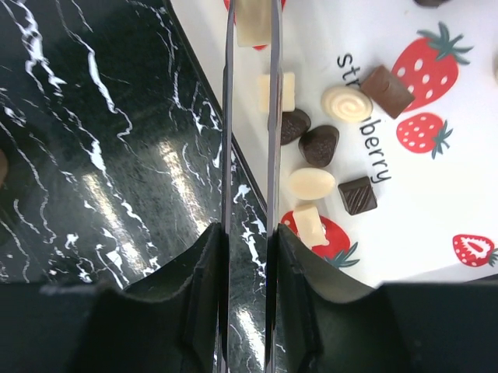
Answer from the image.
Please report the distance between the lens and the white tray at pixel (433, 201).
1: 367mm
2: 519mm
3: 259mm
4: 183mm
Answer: 3
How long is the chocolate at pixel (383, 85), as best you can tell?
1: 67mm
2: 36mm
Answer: 2
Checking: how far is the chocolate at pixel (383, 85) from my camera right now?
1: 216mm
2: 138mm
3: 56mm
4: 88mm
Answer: 1
